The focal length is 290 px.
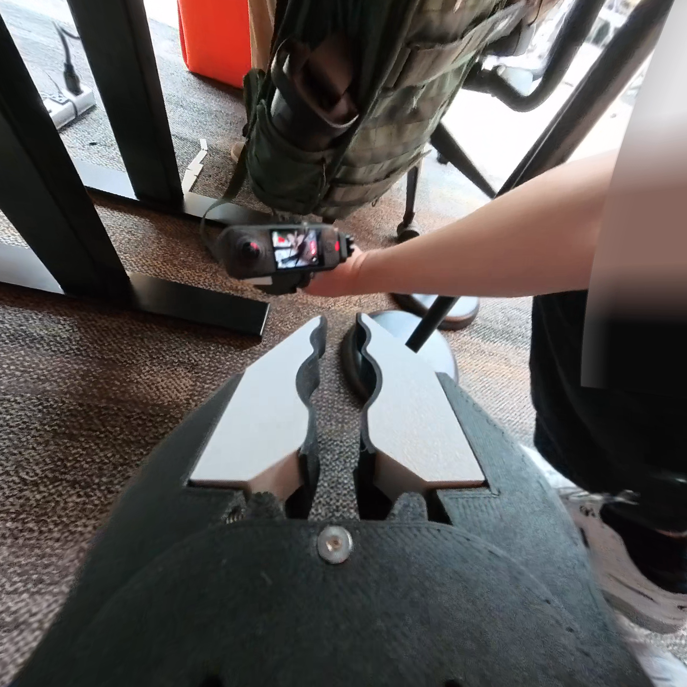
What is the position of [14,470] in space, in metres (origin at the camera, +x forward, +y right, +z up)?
(0.354, -0.405, -0.156)

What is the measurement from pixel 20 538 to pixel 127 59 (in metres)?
0.644

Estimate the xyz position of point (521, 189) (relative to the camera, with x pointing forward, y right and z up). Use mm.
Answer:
(214, 132, 114)

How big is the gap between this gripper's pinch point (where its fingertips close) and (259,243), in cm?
14.4

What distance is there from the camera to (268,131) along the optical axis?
387 mm

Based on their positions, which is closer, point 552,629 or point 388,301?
point 552,629

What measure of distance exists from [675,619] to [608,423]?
289 mm

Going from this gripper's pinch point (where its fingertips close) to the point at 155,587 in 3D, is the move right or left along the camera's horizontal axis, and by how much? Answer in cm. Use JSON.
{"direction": "left", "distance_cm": 2.9}

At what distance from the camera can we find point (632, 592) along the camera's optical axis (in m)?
0.388

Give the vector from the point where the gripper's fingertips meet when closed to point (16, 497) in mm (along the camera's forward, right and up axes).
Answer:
(190, -388, -198)

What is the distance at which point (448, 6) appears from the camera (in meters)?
0.288

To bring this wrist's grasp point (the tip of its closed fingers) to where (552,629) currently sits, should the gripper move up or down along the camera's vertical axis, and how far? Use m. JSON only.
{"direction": "down", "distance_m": 0.055}

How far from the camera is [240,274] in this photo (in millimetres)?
249

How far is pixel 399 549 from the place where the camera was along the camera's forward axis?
0.049 metres

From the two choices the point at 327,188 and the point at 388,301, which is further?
the point at 388,301

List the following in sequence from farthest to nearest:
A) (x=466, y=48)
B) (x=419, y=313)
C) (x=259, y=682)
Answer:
1. (x=419, y=313)
2. (x=466, y=48)
3. (x=259, y=682)

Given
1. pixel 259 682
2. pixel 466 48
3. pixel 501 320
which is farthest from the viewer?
pixel 501 320

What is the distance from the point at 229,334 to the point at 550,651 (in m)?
0.545

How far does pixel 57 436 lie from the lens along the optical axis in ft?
1.257

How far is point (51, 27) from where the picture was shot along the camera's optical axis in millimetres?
916

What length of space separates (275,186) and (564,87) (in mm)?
1832

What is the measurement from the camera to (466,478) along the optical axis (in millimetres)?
64

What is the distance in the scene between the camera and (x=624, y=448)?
0.321 meters

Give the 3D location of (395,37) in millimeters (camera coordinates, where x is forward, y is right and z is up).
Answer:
(288, 52, 306)

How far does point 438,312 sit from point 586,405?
0.213 m

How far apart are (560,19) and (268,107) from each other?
0.763m

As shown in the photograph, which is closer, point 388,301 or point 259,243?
point 259,243
